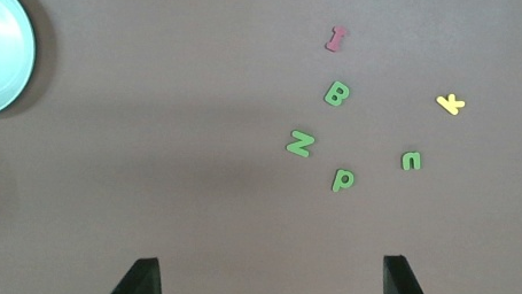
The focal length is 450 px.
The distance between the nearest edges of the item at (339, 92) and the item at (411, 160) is 110 millimeters.
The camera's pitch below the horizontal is 76°.
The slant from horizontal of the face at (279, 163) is 0°.
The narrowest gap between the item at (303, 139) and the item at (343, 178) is 46 millimeters.
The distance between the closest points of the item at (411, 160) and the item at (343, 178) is 67 millimeters.
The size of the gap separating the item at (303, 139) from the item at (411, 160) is 121 millimeters.
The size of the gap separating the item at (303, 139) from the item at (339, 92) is 51 millimeters.
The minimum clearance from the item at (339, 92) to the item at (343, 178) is 89 millimeters.
